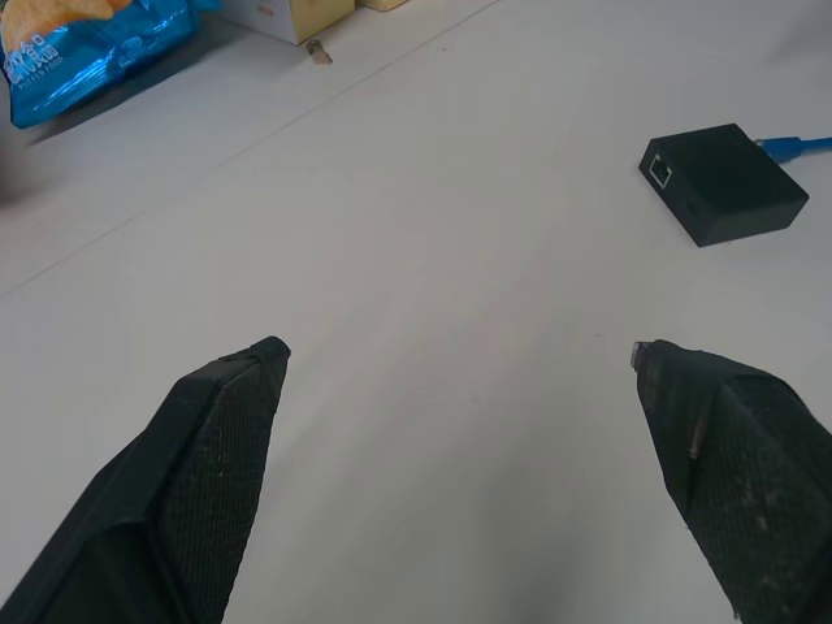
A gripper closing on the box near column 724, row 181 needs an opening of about 6 centimetres.
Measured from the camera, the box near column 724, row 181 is 22 centimetres away.
